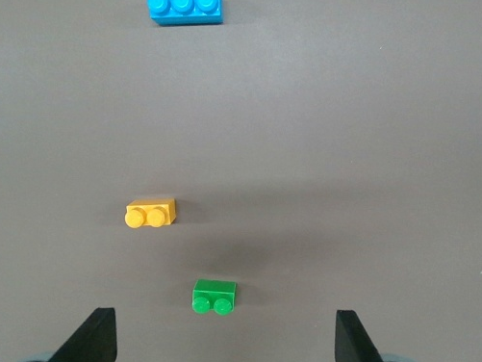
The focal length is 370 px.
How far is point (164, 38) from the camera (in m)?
0.532
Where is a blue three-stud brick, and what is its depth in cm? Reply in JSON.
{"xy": [183, 7], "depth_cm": 48.4}
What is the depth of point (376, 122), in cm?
54.7
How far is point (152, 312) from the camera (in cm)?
60.8
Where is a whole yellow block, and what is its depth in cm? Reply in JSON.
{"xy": [150, 212], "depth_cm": 52.3}
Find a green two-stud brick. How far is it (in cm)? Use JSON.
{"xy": [215, 296], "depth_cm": 56.3}
